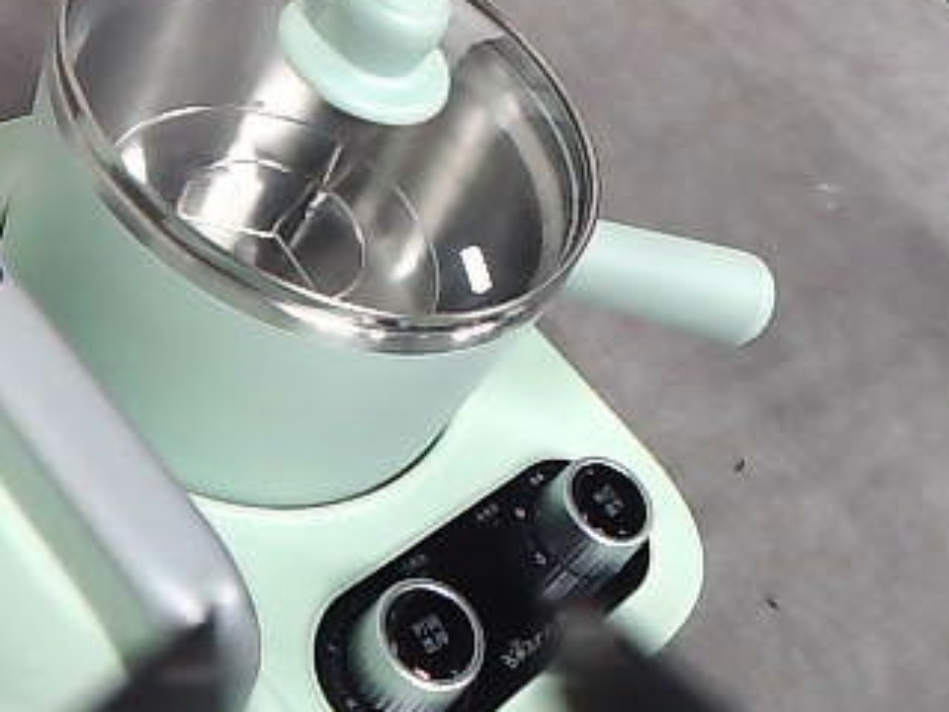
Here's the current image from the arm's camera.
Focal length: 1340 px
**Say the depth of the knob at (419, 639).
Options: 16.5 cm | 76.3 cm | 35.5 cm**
35.5 cm

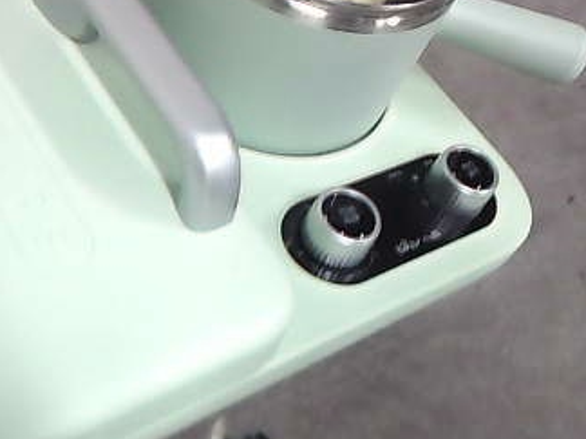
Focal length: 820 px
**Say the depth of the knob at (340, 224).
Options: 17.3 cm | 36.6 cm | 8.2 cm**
36.6 cm

